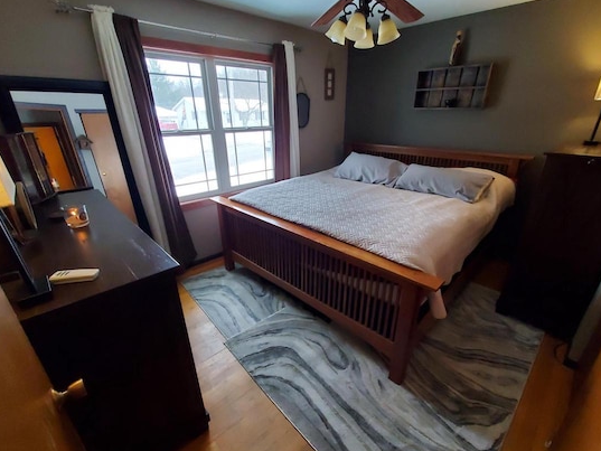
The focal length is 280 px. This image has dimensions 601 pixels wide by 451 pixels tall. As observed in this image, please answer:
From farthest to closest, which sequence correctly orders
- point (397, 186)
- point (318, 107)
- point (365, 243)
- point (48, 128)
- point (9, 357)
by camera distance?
point (318, 107) > point (397, 186) > point (48, 128) > point (365, 243) > point (9, 357)

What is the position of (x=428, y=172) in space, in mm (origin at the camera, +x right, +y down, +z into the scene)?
(1219, -494, 2586)

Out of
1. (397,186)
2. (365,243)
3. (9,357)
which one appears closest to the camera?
(9,357)

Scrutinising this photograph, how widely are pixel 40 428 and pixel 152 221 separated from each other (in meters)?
2.18

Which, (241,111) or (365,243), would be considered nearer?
(365,243)

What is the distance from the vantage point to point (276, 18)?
2.80 m

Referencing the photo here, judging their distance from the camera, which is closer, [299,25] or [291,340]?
[291,340]

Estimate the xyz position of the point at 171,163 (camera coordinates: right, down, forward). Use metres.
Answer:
(-1.22, -0.58, 2.71)

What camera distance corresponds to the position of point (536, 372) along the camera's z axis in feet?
5.23

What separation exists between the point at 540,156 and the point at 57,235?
359 centimetres

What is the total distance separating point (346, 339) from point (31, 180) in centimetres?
217

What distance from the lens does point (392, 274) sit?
1.39 m

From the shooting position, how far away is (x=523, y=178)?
8.52 ft

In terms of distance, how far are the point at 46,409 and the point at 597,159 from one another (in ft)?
8.16

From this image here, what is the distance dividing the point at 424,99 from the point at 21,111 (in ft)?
11.3

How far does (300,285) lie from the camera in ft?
6.79

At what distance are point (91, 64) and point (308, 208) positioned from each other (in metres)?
1.88

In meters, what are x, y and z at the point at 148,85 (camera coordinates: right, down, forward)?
(-1.19, -1.10, 2.25)

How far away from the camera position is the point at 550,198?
65.9 inches

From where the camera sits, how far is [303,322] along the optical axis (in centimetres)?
201

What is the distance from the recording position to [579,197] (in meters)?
1.58

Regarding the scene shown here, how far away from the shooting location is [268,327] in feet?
6.53

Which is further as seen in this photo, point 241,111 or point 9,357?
point 241,111
